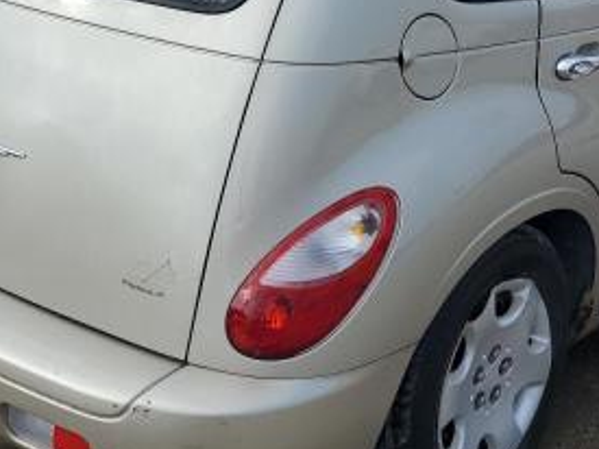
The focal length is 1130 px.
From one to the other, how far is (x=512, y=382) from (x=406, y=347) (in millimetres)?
567

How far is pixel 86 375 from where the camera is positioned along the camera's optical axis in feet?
6.88

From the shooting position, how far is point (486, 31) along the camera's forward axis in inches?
92.5

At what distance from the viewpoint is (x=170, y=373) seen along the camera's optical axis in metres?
2.08

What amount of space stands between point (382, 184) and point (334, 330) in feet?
0.93

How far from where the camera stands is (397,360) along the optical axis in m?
2.22

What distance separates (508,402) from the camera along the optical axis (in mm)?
2711

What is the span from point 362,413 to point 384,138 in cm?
52

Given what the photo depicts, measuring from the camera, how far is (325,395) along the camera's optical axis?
2109 millimetres

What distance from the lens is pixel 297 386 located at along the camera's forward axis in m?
2.09

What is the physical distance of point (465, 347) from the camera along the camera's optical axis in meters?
2.49

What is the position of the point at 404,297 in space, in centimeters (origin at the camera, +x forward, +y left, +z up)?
(216, -20, -14)

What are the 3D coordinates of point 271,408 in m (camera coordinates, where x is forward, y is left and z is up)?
(2.06, 0.05, -0.33)

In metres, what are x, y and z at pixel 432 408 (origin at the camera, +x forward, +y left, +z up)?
(2.38, -0.28, -0.38)

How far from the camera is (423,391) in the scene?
7.63ft

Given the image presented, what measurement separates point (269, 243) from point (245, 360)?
22 cm

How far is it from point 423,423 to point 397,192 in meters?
0.53
